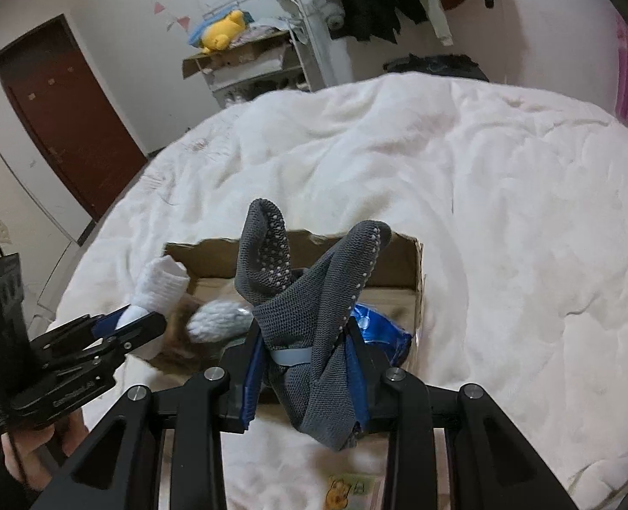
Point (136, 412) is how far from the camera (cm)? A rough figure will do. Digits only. 5
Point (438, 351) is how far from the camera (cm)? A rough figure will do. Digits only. 20
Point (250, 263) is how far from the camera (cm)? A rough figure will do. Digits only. 11
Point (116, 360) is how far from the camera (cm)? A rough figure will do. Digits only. 14
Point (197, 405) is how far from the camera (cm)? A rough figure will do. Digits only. 6
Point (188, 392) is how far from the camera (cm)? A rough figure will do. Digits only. 6
